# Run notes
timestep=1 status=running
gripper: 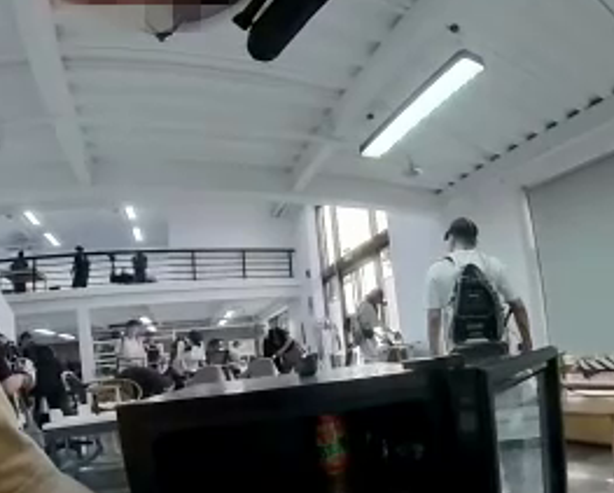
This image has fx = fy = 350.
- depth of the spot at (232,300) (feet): 16
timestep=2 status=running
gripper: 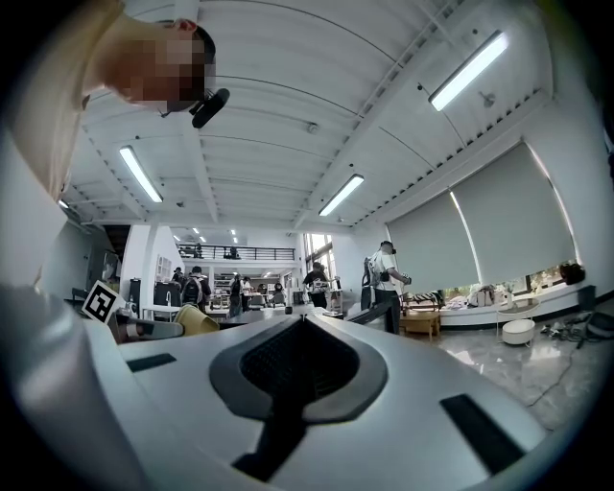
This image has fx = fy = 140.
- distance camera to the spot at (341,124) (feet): 5
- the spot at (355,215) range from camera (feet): 13
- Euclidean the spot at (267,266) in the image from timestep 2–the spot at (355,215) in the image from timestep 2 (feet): 10
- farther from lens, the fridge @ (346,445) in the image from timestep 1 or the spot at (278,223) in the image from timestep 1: spot at (278,223) in the image from timestep 1
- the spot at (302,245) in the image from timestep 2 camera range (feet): 16
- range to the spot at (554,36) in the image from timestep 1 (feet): 6
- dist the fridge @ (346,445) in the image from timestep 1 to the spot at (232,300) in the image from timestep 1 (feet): 15
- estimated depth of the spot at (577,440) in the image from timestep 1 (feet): 7
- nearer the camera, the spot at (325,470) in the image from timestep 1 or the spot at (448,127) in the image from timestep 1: spot at (325,470) in the image from timestep 1
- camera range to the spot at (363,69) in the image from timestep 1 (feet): 8
